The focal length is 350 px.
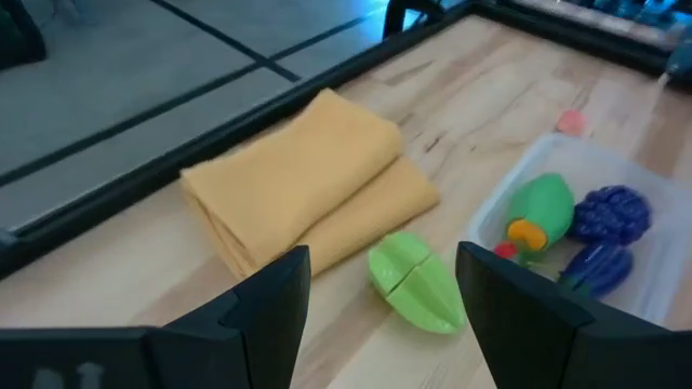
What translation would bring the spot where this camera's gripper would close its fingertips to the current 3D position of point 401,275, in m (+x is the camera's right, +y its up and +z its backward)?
(0.025, -0.033, -0.127)

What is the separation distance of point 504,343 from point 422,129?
1.118ft

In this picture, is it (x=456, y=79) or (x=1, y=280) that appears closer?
(x=1, y=280)

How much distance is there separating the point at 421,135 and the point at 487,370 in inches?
9.54

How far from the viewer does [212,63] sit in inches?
80.75

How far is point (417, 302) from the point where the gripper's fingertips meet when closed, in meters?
0.14

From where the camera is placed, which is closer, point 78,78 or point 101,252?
point 101,252

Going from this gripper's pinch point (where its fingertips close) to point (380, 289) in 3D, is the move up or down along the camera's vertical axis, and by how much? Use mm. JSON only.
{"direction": "down", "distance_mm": 44}

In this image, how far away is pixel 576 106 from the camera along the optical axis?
1.457ft

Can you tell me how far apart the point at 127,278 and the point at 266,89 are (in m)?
1.79

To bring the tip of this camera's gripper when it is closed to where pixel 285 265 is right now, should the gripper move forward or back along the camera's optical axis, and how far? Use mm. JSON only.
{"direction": "back", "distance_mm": 21}

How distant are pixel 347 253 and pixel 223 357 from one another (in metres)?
0.23

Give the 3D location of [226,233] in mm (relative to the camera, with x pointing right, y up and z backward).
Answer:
(-92, -27, -263)

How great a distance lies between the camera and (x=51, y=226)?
0.27m

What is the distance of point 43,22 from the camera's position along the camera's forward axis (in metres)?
2.22

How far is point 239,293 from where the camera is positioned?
0.238 feet

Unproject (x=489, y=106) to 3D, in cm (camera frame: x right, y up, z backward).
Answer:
(17.4, 11.4, -43.4)

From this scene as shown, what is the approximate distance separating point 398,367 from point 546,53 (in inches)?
20.95

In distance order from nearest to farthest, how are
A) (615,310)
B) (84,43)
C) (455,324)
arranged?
(615,310) < (455,324) < (84,43)

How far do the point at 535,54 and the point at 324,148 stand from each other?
41.5 cm

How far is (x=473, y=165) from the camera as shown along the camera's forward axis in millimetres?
361

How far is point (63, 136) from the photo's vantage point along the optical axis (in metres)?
1.56

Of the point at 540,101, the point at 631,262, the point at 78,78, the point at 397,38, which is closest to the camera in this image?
the point at 631,262

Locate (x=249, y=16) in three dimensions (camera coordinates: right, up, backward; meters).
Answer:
(-0.719, 1.302, -2.494)

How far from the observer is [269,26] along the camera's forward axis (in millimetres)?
2408

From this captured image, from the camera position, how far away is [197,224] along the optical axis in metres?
0.29

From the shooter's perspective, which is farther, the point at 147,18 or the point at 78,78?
the point at 147,18
